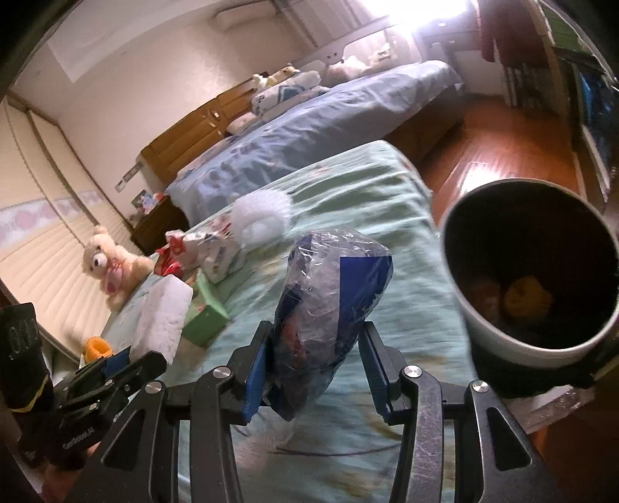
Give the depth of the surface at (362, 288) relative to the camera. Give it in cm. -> 10.0
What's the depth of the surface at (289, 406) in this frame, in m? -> 0.096
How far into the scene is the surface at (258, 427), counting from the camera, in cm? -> 13.4
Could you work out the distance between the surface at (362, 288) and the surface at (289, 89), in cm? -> 187.7
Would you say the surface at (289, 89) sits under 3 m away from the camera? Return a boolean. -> True
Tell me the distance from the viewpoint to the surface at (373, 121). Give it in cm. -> 73.6
